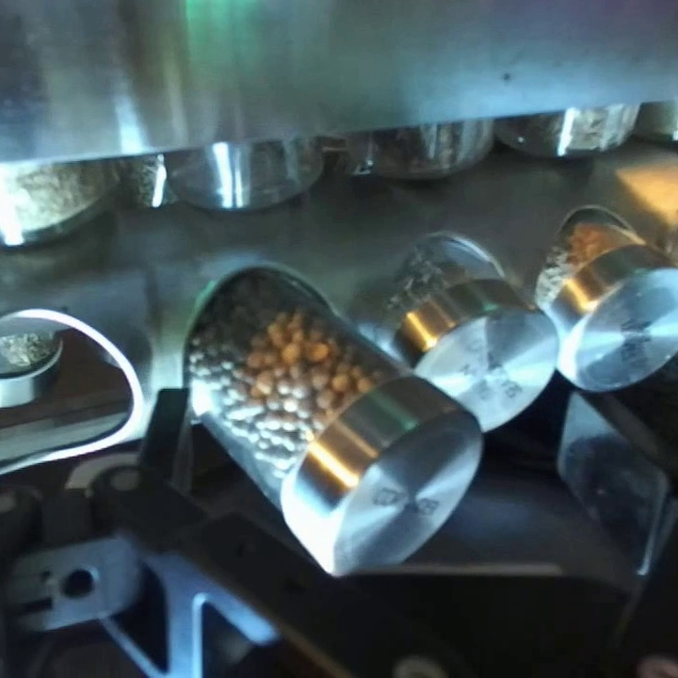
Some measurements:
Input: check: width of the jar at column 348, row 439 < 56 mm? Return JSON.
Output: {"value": true}
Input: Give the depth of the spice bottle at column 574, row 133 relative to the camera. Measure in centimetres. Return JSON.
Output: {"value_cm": 18.3}
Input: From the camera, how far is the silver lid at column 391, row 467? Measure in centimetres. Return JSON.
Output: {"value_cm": 12.8}
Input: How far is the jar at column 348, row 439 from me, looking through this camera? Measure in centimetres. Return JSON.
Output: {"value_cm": 12.9}
